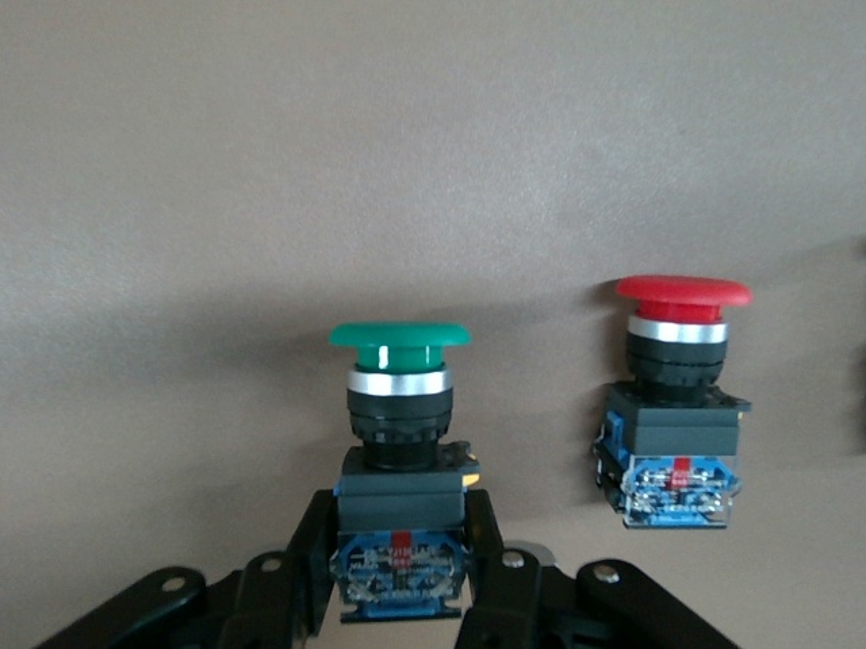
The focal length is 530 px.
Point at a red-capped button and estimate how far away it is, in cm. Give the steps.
Pixel: (671, 298)
Edges: (633, 297), (749, 302)
Size in pixels = sqrt((749 - 633)^2 + (302 - 297)^2) = 116 px
True size ≈ 3.3 cm
Distance = focal length * true size / size in pixels = 530 * 3.3 / 116 = 15.1 cm
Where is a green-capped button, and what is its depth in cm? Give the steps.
Pixel: (393, 348)
Edges: (399, 322), (399, 373)
Size in pixels = 373 - 322 = 51 px
True size ≈ 1.4 cm
Distance = focal length * true size / size in pixels = 530 * 1.4 / 51 = 14.5 cm
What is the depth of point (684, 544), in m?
0.191
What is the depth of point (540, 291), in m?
0.178
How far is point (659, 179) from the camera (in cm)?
17.5
